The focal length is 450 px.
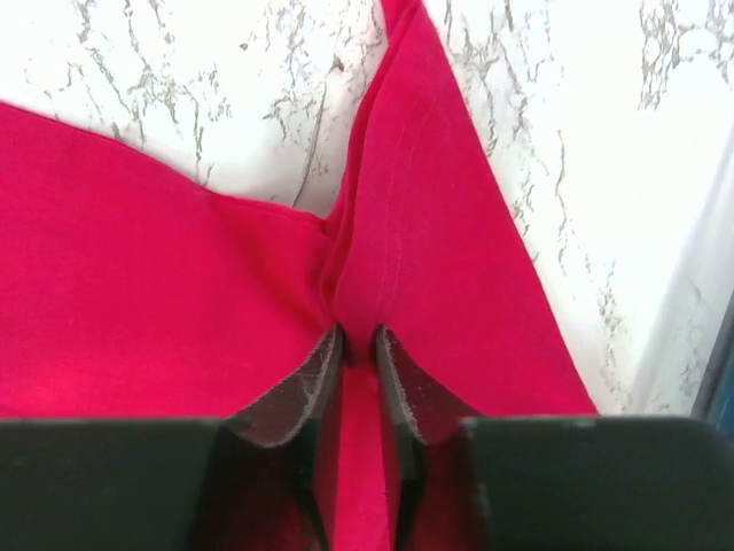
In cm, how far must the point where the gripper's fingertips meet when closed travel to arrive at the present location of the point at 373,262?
3.8

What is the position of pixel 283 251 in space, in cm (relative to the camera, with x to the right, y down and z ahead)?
(-3.1, -1.0, 17.4)

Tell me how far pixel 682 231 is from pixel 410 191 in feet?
0.516

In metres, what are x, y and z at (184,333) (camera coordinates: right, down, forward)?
(-0.071, 0.022, 0.176)

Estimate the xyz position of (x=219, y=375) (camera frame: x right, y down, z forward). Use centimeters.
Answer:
(-5.9, 4.0, 18.1)

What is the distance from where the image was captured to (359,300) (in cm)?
17.3

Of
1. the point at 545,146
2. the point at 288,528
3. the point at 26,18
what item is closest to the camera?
the point at 288,528

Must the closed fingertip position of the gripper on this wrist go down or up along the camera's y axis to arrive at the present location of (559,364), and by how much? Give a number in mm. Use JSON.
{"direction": "down", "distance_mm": 22}

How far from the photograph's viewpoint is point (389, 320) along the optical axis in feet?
0.614

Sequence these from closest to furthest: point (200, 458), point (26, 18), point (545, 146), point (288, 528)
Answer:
point (200, 458) → point (288, 528) → point (26, 18) → point (545, 146)

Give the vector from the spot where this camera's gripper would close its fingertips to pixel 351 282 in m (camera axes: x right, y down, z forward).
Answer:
(-0.003, -0.018, 0.022)

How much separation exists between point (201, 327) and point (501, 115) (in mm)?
159

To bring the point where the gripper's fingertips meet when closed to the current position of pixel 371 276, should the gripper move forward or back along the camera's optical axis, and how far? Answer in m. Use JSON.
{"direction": "forward", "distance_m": 0.026}

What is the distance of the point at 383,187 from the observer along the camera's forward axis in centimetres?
18.0

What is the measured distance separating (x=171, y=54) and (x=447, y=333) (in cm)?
15.8

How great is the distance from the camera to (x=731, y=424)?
251 mm

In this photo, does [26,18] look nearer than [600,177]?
Yes

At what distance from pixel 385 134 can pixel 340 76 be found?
0.103ft

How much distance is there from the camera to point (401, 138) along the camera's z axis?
183 mm

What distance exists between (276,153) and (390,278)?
69 mm

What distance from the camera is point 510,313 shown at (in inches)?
8.11

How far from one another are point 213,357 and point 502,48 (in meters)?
0.181

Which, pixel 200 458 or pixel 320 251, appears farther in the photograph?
pixel 320 251

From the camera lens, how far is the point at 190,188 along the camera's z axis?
171 millimetres

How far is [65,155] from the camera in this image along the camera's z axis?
161mm

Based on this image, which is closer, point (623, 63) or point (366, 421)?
point (366, 421)

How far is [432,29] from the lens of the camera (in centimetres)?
18.4
